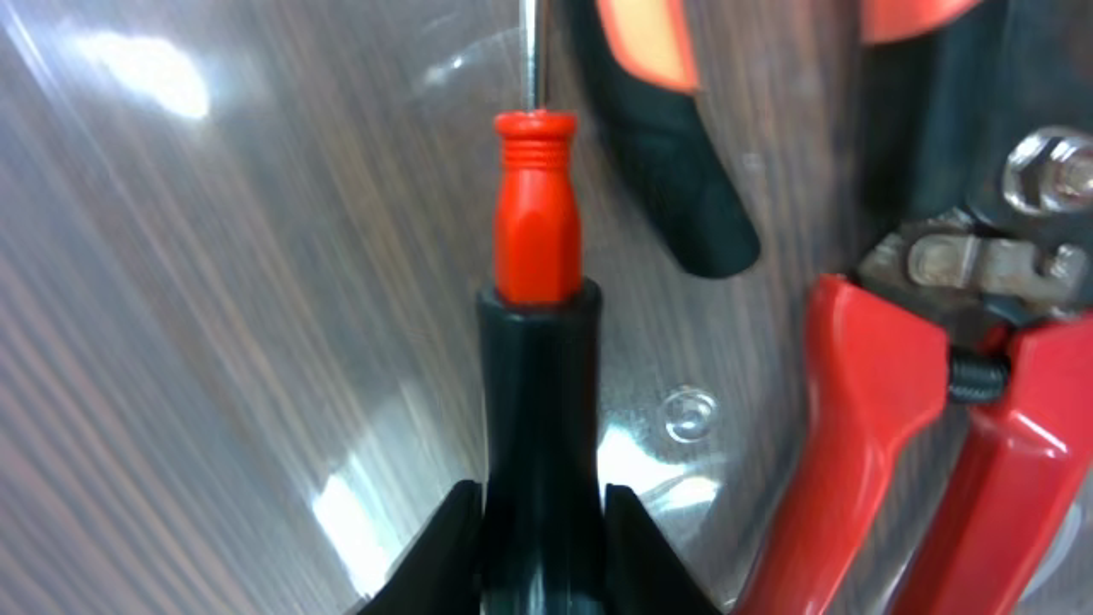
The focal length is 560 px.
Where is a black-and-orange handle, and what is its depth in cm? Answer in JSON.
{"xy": [632, 40], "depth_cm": 7.4}
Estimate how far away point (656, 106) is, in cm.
7.7
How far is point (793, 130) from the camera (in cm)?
9.1
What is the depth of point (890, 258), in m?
0.093
